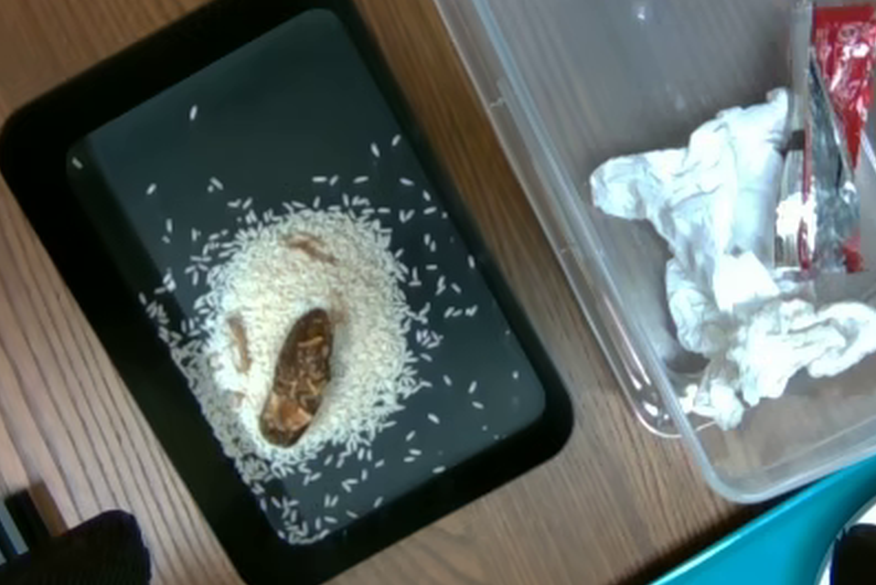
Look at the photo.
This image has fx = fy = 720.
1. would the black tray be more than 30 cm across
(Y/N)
N.
